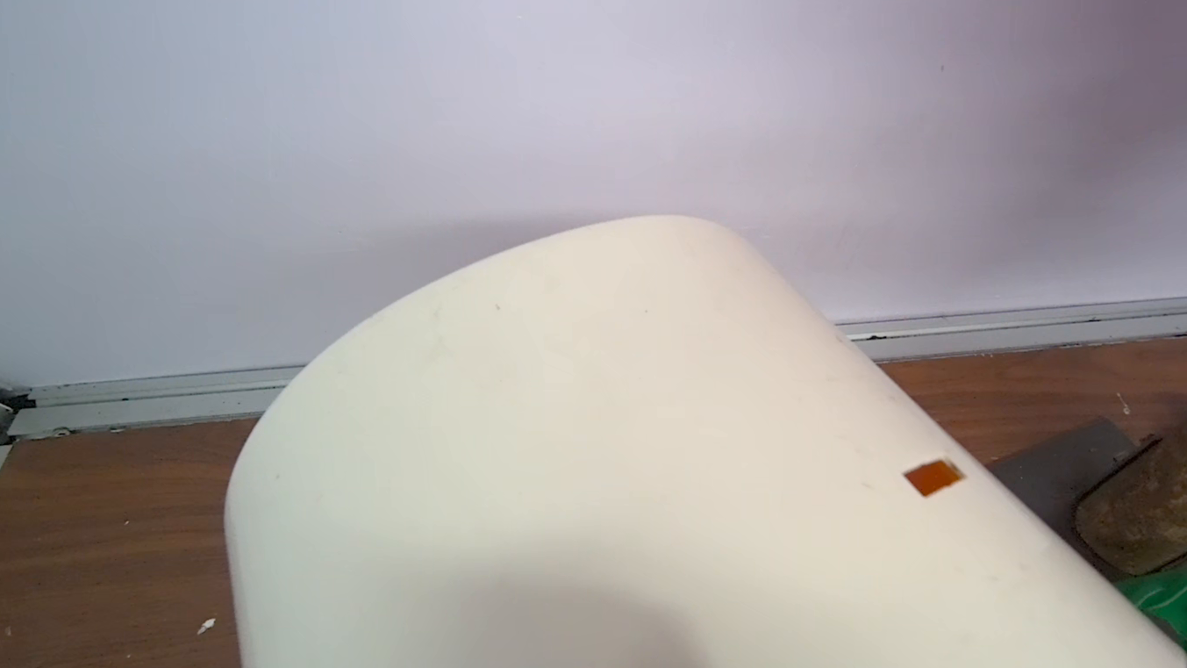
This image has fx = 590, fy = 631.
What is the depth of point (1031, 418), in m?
0.433
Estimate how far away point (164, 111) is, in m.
0.292
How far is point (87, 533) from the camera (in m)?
0.359
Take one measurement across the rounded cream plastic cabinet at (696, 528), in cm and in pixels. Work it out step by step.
Real size ≈ 20.7 cm
Opposite edges: (225, 528), (1048, 528)
Apparent size = 1048 - 225 = 823 px
